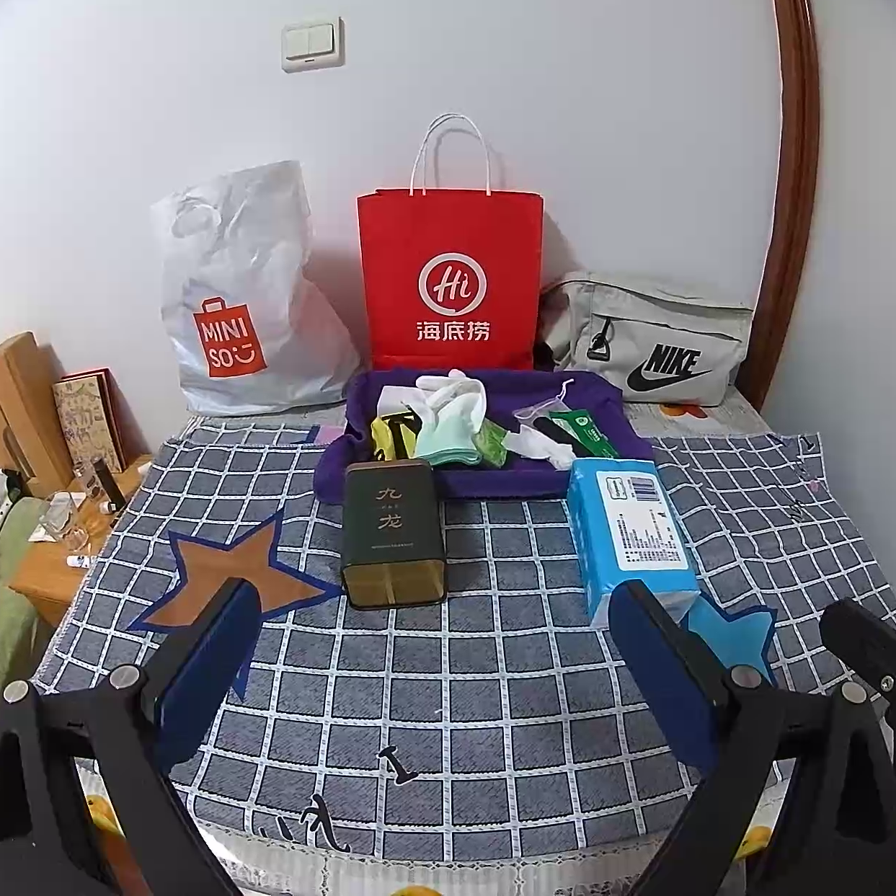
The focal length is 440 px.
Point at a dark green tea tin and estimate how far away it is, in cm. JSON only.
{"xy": [392, 532], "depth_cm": 34.0}
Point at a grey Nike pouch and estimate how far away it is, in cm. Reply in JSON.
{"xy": [650, 341], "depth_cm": 55.4}
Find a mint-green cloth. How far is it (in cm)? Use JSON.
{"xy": [446, 439], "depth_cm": 43.9}
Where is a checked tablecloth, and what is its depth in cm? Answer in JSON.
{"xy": [478, 686], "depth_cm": 29.8}
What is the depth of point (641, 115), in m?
0.47
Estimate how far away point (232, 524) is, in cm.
42.3
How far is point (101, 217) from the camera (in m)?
0.52
